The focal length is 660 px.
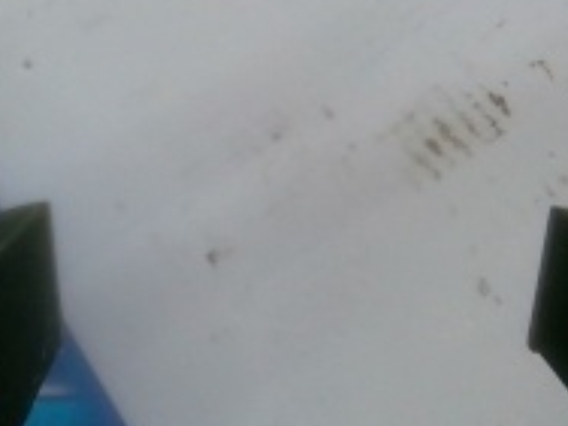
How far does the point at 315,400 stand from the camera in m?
0.337

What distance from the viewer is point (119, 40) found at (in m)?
0.370

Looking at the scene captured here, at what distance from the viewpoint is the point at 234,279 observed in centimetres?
34.7

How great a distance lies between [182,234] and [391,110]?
134 millimetres

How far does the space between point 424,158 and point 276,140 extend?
81 millimetres

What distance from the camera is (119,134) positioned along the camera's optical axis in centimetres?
36.0

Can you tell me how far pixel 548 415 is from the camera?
341 mm

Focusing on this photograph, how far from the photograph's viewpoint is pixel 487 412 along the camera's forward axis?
34.0 cm

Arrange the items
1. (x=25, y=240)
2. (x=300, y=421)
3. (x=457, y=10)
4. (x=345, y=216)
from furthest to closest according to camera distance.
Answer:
(x=457, y=10) > (x=345, y=216) > (x=300, y=421) > (x=25, y=240)

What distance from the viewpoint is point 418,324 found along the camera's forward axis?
0.347 m

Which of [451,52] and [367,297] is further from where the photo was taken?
[451,52]

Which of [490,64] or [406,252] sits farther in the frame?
[490,64]

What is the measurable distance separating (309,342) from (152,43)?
7.44 inches

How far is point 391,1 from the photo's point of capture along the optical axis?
382mm

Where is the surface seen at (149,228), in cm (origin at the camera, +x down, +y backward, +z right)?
(0.8, -35.0, -7.3)

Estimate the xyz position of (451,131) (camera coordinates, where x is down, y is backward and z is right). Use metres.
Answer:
(-0.045, -0.368, 0.091)

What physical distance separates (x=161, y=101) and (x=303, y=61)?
3.27 inches

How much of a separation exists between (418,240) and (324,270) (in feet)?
0.173

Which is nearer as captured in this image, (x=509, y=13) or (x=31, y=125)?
(x=31, y=125)

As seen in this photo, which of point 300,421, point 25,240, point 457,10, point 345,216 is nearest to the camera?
point 25,240

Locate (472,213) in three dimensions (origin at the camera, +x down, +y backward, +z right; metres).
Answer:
(0.000, -0.359, 0.100)

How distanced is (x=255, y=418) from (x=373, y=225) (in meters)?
0.119

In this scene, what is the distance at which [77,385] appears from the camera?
29.2 centimetres
